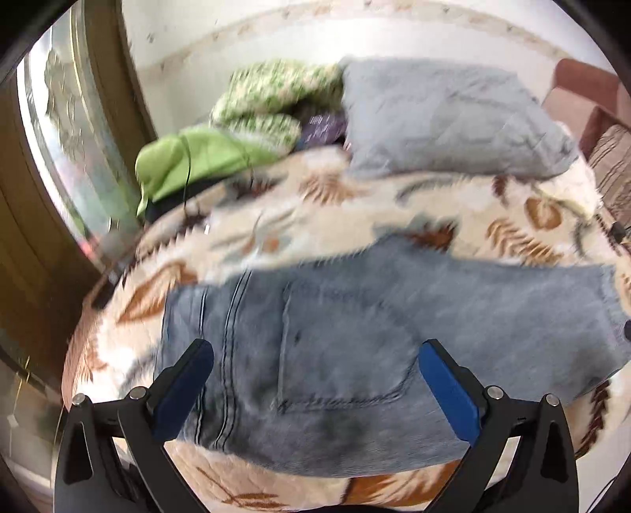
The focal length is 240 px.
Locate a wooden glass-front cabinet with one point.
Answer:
[59,138]

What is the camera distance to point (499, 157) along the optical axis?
15.31 inches

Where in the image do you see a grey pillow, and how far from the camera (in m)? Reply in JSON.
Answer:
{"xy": [446, 115], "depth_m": 0.397}

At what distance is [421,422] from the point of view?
0.511 feet

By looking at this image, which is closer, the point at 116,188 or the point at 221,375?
the point at 221,375

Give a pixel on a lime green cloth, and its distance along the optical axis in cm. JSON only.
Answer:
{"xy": [197, 158], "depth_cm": 47.3}

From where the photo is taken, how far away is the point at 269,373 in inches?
7.10

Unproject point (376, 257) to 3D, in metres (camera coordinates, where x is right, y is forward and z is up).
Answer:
(0.070, 0.272, 0.016)

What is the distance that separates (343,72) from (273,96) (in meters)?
0.218

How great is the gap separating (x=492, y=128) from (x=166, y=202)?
77.8 cm

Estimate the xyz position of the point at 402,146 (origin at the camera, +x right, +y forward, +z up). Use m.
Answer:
(0.186, 0.443, 0.267)

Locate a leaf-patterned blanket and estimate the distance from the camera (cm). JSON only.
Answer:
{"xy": [276, 221], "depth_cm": 41.3}

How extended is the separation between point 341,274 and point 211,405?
0.613 feet

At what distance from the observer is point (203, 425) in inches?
6.35

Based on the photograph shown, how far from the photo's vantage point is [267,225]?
1.350 ft

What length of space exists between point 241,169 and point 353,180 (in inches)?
10.29

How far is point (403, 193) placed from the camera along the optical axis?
0.431m

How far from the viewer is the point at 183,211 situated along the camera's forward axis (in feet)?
1.472

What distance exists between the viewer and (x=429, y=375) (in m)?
0.093

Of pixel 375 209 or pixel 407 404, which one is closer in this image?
pixel 407 404

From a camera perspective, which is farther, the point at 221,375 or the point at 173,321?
the point at 173,321
